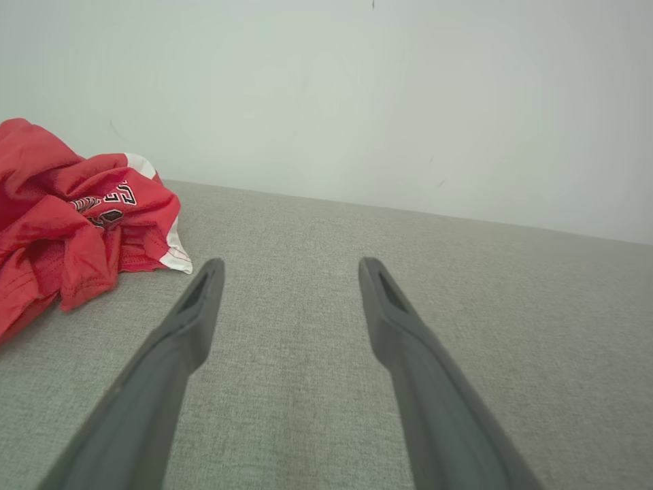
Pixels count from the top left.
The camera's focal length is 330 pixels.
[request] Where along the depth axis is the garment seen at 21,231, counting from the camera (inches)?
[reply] ~7.4 in
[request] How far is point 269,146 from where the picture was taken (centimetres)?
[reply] ~57.1 cm
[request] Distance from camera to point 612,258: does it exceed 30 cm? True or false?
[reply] true
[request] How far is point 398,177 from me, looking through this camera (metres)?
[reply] ~0.614 m
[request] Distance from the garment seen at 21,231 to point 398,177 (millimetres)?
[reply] ~547 mm
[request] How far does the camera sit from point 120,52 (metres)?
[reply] ~0.488 m
